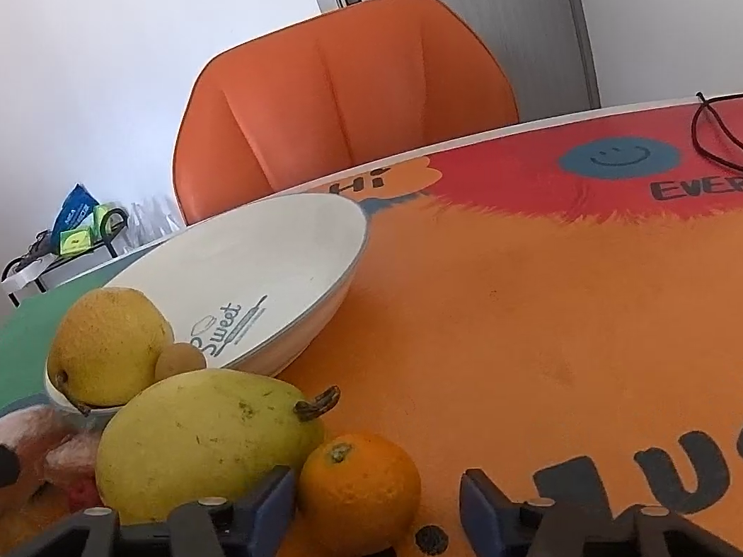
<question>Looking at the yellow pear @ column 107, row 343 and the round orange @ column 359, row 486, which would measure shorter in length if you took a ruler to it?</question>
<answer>round orange</answer>
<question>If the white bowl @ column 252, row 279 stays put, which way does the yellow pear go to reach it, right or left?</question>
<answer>right</answer>
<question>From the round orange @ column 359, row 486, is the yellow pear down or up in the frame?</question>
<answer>up</answer>
